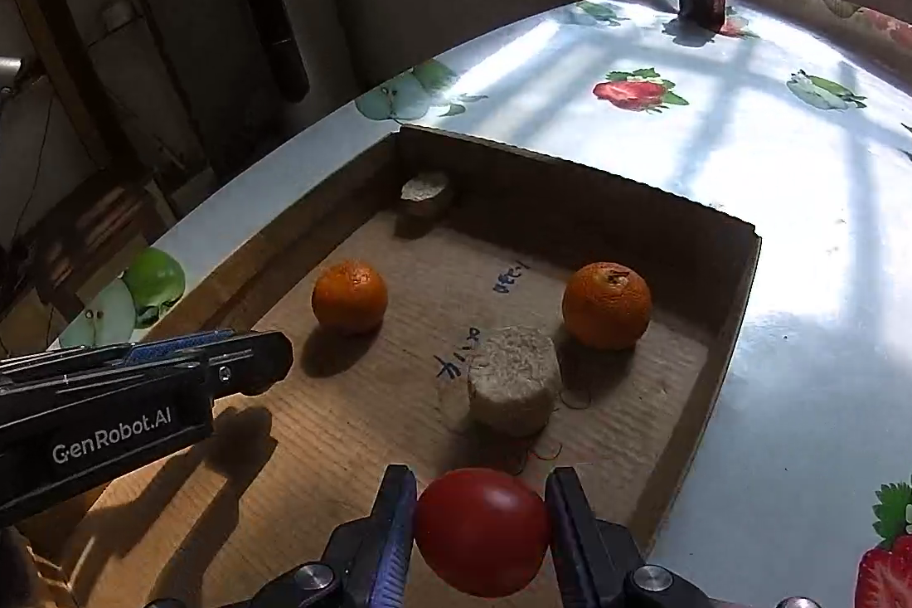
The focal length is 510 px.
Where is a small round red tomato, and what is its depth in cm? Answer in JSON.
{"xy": [481, 525], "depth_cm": 10.3}
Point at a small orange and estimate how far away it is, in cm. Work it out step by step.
Pixel: (605, 304)
Edges: (562, 306), (651, 306)
Size in the image = 651 - 562 = 89 px
Real size ≈ 3.4 cm
Depth = focal length * real size / size in the image = 510 * 3.4 / 89 = 19.5 cm
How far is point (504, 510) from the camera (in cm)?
10.5
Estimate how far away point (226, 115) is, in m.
1.665
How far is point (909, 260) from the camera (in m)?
0.209
